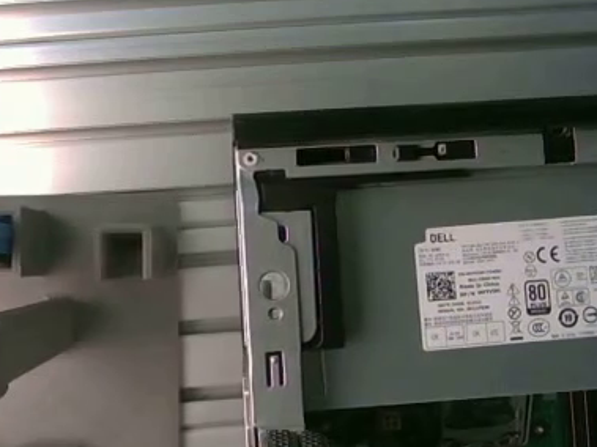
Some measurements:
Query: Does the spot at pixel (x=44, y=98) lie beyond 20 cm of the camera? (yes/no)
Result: yes
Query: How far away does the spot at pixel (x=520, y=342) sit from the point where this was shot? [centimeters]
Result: ~22.3 cm
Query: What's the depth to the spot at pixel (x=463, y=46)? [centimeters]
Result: ~39.2 cm
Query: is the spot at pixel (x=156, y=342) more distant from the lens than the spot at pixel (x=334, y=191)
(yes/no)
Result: yes
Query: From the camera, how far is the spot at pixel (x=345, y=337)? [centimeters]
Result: ~21.7 cm
